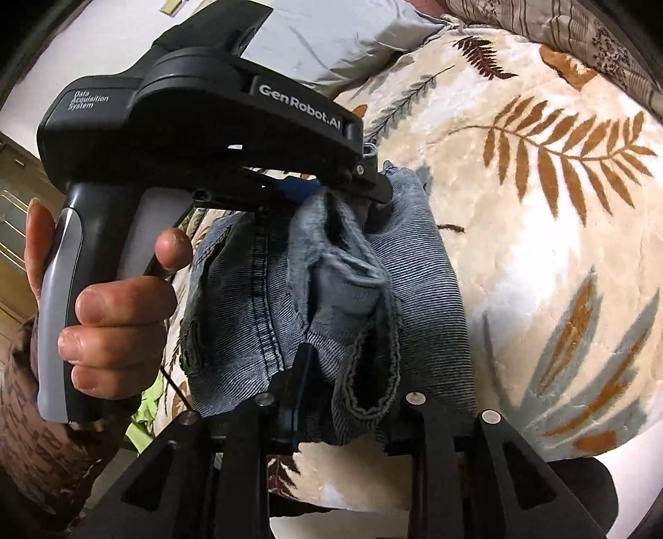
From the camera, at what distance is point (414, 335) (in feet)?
0.39

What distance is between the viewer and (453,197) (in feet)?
0.51

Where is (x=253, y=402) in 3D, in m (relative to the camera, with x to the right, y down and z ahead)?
(-0.027, 0.039, 0.075)

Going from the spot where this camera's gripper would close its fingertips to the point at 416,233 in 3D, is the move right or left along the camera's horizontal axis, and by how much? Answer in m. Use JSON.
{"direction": "right", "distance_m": 0.046}

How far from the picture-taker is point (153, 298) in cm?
8.1

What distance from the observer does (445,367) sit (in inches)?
4.18

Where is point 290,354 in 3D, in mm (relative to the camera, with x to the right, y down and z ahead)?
(-23, 36, 126)

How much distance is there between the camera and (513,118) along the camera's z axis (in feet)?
0.44

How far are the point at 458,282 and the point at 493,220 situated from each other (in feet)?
0.14

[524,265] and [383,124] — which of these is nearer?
[524,265]

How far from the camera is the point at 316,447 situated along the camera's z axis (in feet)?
0.51

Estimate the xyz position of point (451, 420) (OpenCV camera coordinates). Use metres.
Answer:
(0.037, 0.044, 0.067)

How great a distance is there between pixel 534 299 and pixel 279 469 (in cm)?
21.8

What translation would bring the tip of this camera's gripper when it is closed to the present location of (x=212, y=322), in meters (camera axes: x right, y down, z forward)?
(-0.078, -0.013, 0.015)

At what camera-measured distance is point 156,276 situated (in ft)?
0.28

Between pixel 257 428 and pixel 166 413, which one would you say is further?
pixel 166 413

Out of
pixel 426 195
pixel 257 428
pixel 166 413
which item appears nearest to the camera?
pixel 257 428

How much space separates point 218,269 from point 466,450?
6.38 inches

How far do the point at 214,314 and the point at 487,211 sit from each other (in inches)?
7.13

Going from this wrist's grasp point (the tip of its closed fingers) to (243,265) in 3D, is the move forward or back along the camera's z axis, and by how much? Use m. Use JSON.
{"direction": "forward", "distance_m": 0.020}

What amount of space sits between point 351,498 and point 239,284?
15.9 cm

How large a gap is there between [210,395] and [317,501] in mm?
113

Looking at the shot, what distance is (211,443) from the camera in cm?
6.2

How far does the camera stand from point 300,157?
0.304 ft

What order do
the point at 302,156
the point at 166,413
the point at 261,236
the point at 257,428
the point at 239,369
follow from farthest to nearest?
the point at 166,413 → the point at 261,236 → the point at 239,369 → the point at 302,156 → the point at 257,428

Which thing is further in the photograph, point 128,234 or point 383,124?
point 383,124

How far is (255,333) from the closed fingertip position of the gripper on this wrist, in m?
0.05
